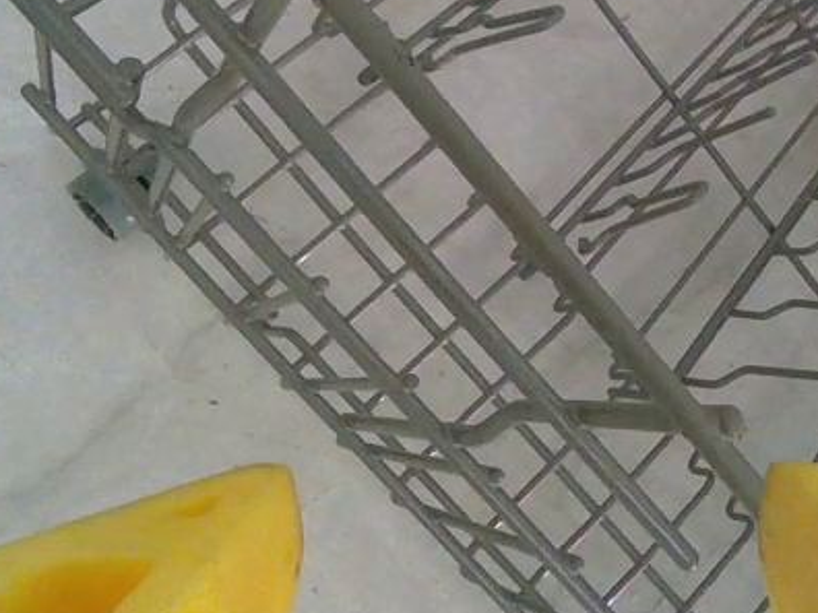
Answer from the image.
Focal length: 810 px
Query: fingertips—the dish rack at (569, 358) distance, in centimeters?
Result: 28.1
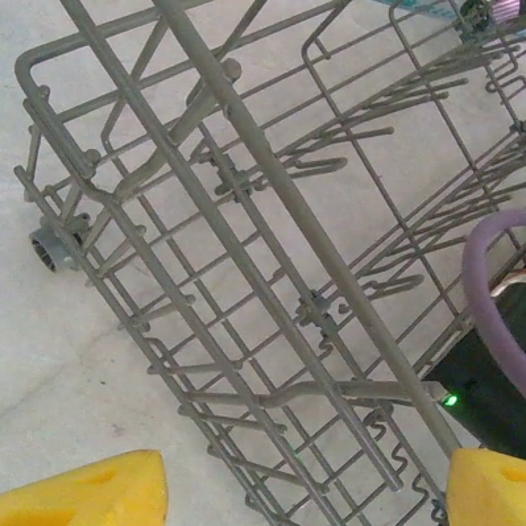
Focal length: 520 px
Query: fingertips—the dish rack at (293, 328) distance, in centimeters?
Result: 6.1
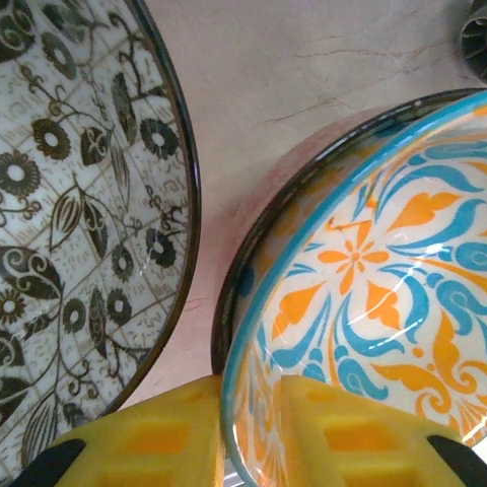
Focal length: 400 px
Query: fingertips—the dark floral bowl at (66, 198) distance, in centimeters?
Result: 6.3
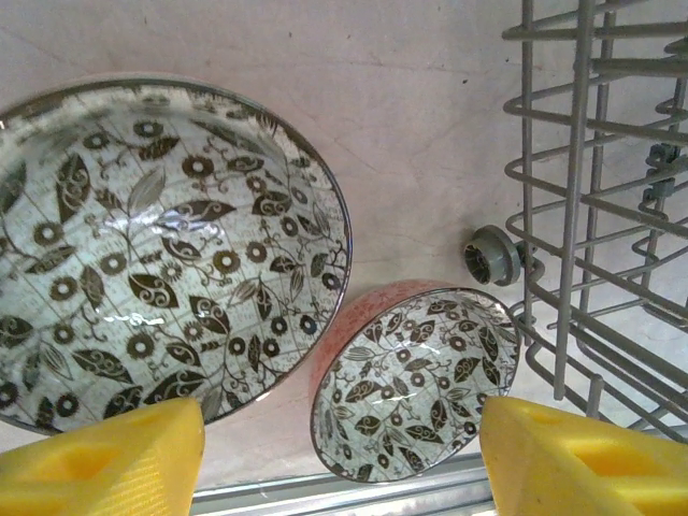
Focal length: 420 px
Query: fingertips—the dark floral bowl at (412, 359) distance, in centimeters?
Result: 17.2
